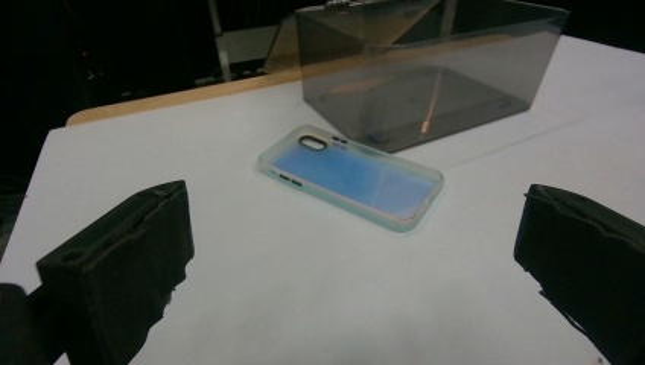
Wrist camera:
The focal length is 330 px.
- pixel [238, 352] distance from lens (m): 0.167
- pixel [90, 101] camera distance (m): 1.272
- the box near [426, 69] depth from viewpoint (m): 0.267
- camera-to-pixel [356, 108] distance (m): 0.296
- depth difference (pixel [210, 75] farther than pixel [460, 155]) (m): 1.369
